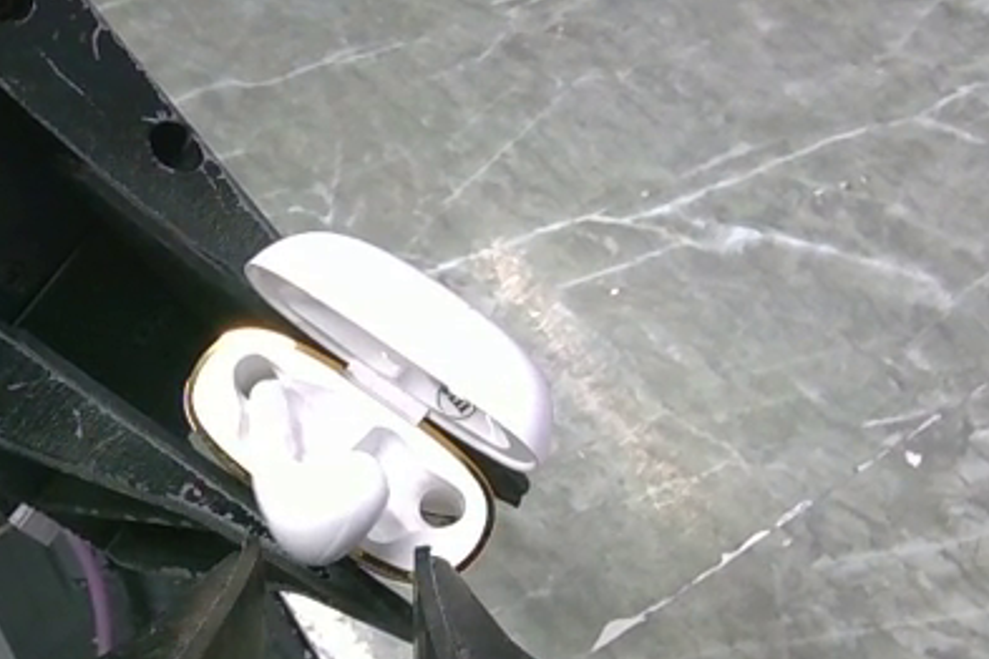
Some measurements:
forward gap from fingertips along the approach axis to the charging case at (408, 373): 25 mm
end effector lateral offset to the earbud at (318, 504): left by 2 mm
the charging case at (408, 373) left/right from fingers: right by 11 mm
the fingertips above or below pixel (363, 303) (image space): below
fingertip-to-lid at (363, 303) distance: 41 mm
